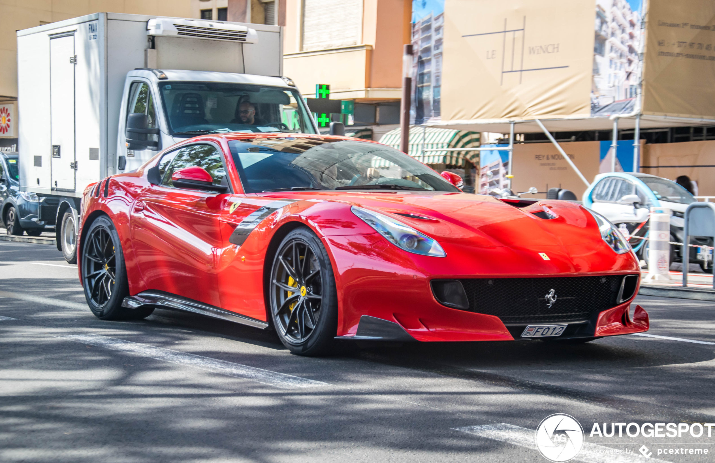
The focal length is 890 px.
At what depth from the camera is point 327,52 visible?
28.2m

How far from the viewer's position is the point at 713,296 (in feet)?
31.5

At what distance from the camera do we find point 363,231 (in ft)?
15.7

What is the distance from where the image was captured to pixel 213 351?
535 centimetres

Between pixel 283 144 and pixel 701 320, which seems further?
pixel 701 320

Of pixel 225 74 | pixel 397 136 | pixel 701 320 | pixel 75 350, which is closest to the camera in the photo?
pixel 75 350

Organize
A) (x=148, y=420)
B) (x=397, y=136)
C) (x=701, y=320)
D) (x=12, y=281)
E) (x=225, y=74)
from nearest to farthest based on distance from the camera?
(x=148, y=420)
(x=701, y=320)
(x=12, y=281)
(x=225, y=74)
(x=397, y=136)

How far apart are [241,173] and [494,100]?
16426 millimetres

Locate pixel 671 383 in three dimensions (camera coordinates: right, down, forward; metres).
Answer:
(1.62, 0.79, 4.57)

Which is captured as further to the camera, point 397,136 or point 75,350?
point 397,136

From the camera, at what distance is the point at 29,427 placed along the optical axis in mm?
3624

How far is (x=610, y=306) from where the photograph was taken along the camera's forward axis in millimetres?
5095

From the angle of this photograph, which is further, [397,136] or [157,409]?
[397,136]

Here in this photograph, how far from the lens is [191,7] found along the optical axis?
34030 mm

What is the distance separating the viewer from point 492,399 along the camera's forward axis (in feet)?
13.5

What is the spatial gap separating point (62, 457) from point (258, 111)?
333 inches

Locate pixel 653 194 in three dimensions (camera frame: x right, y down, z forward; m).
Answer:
(4.55, -0.56, 13.63)

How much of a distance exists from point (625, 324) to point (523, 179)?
19.6 metres

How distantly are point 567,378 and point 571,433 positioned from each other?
1.13m

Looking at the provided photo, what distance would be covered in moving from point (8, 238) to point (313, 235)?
567 inches

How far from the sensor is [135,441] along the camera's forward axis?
3.42m

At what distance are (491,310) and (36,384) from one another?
7.72 feet

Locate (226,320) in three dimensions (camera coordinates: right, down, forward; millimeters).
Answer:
(-995, 677, 6698)
